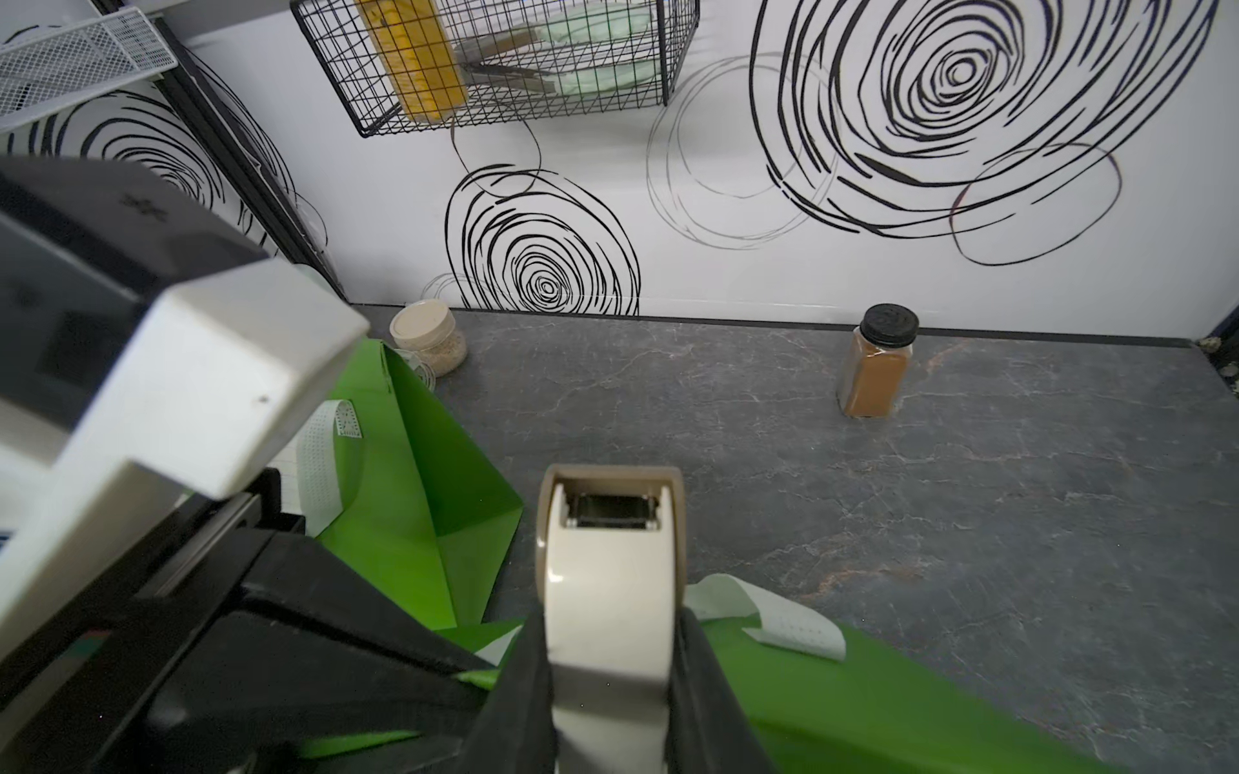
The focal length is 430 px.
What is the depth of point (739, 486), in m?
0.42
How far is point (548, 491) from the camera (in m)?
0.08
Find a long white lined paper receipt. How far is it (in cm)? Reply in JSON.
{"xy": [797, 627], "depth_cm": 13.4}
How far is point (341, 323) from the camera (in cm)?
8.5
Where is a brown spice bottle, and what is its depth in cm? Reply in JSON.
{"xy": [879, 350], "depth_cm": 38.3}
